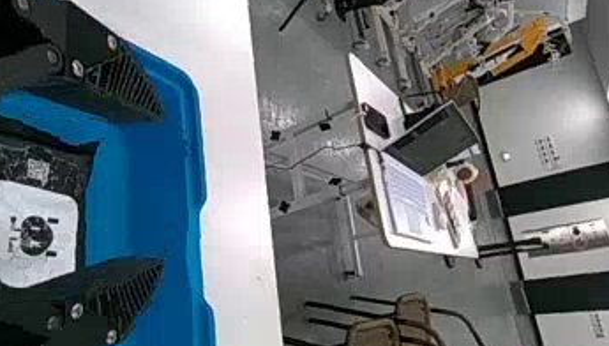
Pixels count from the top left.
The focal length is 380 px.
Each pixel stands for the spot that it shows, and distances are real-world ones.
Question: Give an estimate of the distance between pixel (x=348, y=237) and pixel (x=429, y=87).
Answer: 3.95 m

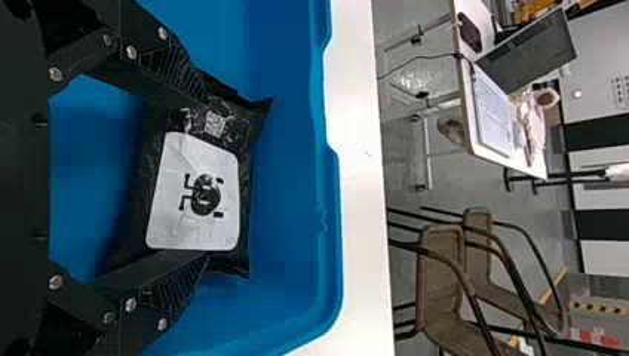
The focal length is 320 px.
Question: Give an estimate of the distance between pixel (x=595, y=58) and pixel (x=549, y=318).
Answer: 8.33 m

